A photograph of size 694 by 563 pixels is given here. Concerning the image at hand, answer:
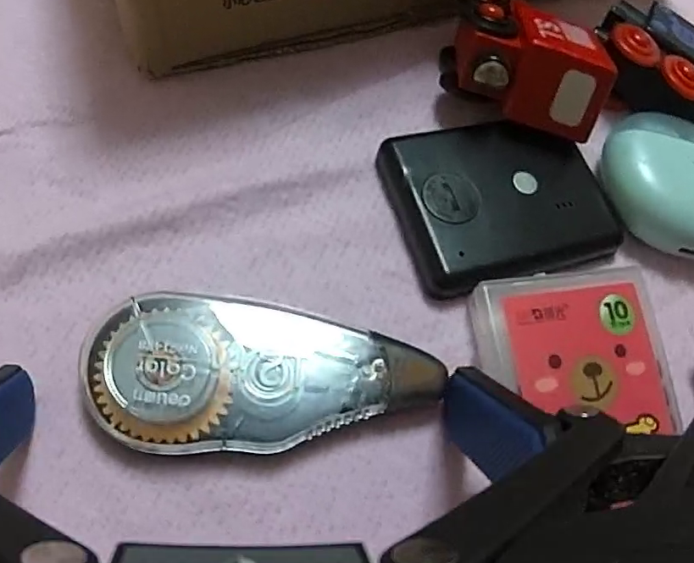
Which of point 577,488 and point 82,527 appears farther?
point 82,527

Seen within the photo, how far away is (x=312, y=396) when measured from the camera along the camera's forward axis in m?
0.145

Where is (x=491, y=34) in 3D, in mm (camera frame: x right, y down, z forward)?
(45, -71, 174)

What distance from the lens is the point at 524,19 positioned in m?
0.181

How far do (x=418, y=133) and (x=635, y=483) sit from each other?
0.125m

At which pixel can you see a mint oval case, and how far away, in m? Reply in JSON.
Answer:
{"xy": [674, 183], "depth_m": 0.177}

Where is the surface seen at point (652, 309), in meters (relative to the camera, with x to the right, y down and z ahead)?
(0.091, 0.010, 0.172)

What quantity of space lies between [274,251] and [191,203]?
2.7 cm

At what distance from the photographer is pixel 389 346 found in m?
0.153

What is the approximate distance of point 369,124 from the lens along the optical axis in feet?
0.635

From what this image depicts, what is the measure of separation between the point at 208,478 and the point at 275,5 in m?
0.139

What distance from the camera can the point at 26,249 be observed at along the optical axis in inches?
6.19

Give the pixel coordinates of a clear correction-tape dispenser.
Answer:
[247,373]

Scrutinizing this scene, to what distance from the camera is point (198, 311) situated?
0.149 meters

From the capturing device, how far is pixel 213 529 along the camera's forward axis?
0.446 ft

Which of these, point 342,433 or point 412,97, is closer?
point 342,433

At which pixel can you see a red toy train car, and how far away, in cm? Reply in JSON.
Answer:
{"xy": [526, 60], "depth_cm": 17.2}

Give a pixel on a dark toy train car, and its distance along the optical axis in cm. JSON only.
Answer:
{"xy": [662, 60], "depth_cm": 19.5}

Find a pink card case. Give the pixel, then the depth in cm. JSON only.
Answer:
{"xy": [577, 339], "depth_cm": 16.0}

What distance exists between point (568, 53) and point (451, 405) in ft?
0.344

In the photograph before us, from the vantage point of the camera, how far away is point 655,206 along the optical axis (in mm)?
177
